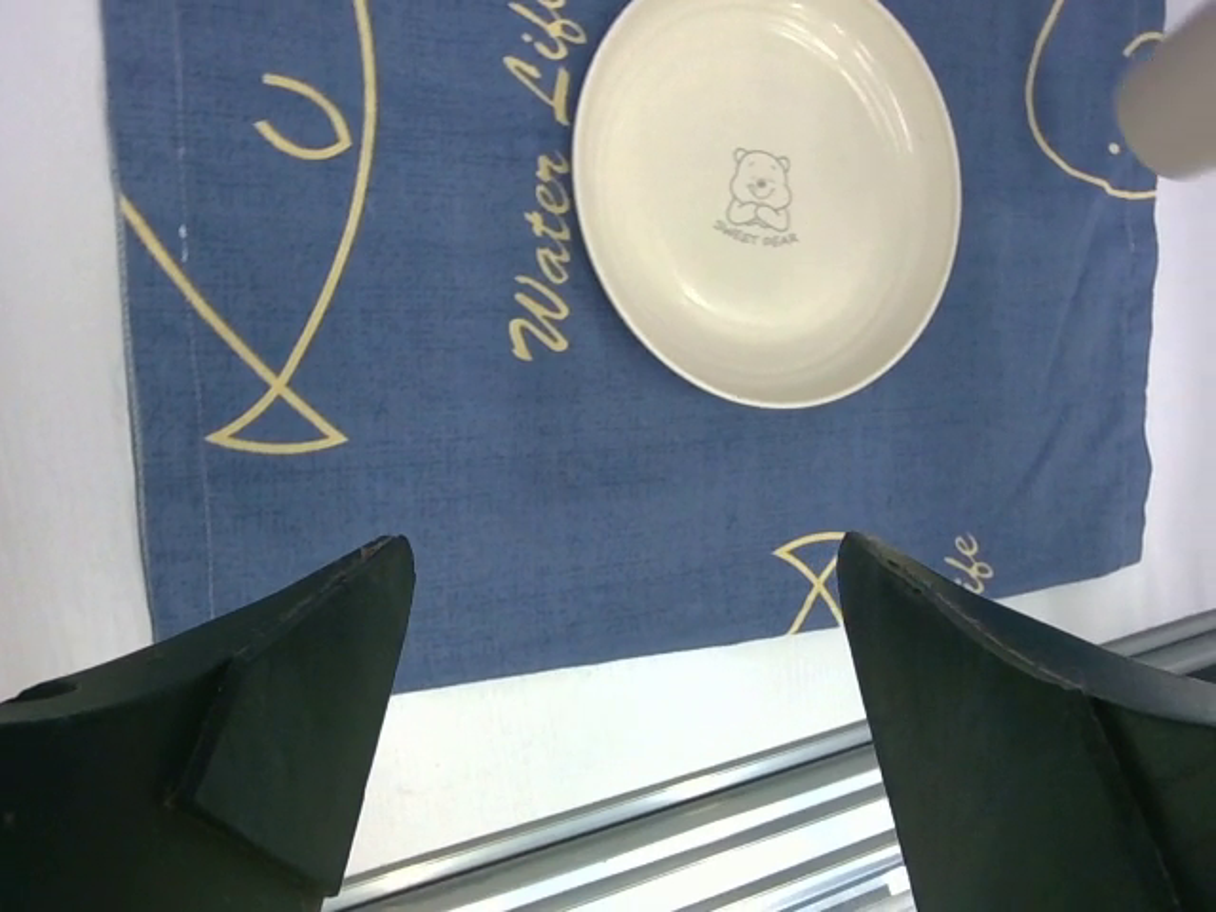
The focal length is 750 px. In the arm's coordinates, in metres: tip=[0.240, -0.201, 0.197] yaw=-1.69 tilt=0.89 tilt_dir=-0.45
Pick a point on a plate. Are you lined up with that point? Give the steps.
Plate: at (766, 156)
Where the gripper would land, going straight down: (471, 487)
Offset right in the image ≈ 0.138 m
Offset up in the image ≈ 0.151 m
Image right, in the arm's axes = (cos(yaw), sin(yaw)) = (cos(-1.69), sin(-1.69)) = (-0.119, -0.993)
Image up, in the arm's axes = (-sin(yaw), cos(yaw)) = (0.993, -0.119)
Move = offset right * image right + offset up * image up = 0.138 * (-0.119, -0.993) + 0.151 * (0.993, -0.119) = (0.134, -0.155) m
New position = tip + move = (0.240, -0.201) + (0.134, -0.155) = (0.374, -0.356) m
Length of the move = sqrt(0.134^2 + (-0.155)^2) = 0.205 m
Lined up (within 0.02 m)? 0.205 >= 0.02, so no
